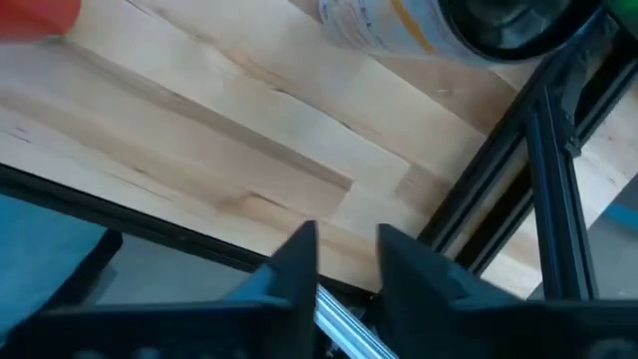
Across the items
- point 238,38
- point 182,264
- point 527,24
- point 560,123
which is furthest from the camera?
point 182,264

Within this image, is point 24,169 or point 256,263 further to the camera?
point 256,263

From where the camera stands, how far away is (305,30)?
216 mm

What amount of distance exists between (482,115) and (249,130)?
0.19 meters

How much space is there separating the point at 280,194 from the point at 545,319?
0.761 feet

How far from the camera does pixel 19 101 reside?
0.649 feet

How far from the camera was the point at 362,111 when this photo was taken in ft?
0.81

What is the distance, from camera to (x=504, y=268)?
1.090 ft

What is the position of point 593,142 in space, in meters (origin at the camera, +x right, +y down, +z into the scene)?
(0.256, -0.037, 0.306)

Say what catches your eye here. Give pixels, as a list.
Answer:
- pale-labelled can [394, 25]

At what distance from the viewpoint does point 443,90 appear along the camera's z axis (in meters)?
0.25

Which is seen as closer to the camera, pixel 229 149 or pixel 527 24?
pixel 527 24

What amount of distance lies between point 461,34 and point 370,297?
0.29 m

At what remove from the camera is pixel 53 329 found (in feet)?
0.11

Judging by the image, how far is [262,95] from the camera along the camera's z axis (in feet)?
0.75

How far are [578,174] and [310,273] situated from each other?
35.5 cm

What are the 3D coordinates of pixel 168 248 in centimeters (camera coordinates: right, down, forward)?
(-12.6, 5.4, 25.9)

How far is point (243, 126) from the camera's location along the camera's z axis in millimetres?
233
